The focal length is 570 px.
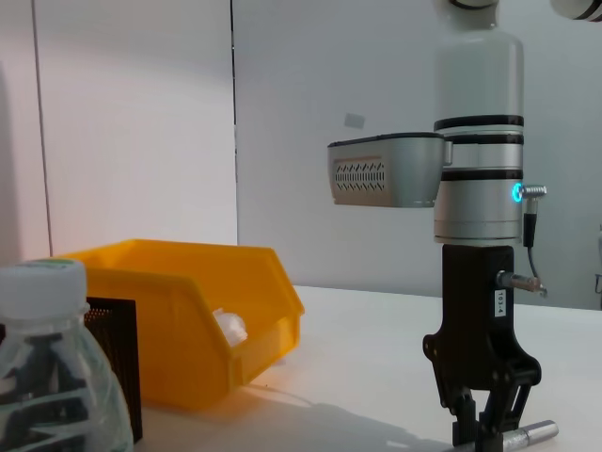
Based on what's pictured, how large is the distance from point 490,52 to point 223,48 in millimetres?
616

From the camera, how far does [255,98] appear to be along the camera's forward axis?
35.73 inches

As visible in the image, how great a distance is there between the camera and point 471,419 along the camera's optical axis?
39.1 cm

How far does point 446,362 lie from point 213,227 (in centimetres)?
54.7

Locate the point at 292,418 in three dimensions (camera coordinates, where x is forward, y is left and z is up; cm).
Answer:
(46.8, 0.2, -15.5)

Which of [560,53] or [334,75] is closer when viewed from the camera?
[334,75]

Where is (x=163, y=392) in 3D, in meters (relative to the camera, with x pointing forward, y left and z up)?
(0.490, 0.112, -0.139)

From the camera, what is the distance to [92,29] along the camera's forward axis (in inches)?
24.30

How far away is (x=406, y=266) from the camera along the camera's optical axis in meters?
0.86

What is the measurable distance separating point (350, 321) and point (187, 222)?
10.43 inches

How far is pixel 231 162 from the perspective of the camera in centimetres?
91.7

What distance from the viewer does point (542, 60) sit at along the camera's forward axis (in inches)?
90.54

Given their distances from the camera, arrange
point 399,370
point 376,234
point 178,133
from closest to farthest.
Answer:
point 399,370, point 178,133, point 376,234

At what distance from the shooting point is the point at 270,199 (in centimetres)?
91.7

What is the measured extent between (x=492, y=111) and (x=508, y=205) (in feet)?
0.19

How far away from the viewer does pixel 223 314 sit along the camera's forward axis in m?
0.57

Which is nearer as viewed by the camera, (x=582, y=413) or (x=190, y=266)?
(x=582, y=413)

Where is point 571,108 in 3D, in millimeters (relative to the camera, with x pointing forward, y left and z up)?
(2300, -1098, 476)

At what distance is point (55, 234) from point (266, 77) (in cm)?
44.7

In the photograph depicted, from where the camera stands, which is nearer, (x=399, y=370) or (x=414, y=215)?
(x=399, y=370)

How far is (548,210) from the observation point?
7.845 feet

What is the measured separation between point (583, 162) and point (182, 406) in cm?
226.0

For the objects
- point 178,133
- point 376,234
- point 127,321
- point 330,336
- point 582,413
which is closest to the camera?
point 127,321
